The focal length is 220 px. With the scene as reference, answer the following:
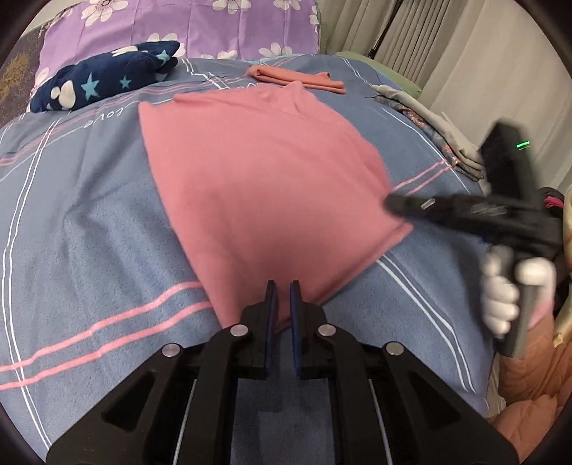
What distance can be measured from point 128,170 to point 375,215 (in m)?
0.213

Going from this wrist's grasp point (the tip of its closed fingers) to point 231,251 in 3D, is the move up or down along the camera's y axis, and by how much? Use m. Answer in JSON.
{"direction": "up", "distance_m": 0.025}

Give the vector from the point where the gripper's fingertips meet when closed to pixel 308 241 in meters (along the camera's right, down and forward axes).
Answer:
(0.016, -0.030, 0.010)

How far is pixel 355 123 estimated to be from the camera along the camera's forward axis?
29.4cm

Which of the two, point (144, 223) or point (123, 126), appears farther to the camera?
point (123, 126)

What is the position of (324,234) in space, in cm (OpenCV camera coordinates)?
(2.7, 0.1, 14.6)

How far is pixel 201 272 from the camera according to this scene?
0.367ft

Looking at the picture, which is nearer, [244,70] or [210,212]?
[210,212]

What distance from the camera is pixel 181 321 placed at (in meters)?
0.098

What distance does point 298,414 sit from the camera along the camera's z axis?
0.279 ft

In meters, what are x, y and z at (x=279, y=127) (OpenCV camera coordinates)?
(-0.005, -0.107, 0.204)

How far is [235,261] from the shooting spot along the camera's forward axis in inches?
4.66

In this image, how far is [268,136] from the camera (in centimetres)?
19.1

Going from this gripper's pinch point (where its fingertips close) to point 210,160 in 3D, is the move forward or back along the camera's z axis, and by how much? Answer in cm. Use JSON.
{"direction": "forward", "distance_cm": 2.6}

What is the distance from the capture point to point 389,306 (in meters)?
0.134

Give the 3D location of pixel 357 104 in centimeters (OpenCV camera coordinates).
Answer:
(13.6, -23.9, 34.4)

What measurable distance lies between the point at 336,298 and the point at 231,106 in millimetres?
228

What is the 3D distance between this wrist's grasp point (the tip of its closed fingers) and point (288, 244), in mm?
29

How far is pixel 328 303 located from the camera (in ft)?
0.418

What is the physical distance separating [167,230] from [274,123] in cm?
15.2

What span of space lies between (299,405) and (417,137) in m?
0.431

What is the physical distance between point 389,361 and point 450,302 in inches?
5.77

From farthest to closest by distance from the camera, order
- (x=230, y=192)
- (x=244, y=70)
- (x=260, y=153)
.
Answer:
(x=244, y=70), (x=260, y=153), (x=230, y=192)

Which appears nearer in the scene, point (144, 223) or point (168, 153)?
point (144, 223)

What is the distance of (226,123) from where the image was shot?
195 mm

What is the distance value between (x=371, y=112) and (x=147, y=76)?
1.412ft

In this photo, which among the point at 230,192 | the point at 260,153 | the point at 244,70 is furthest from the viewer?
the point at 244,70
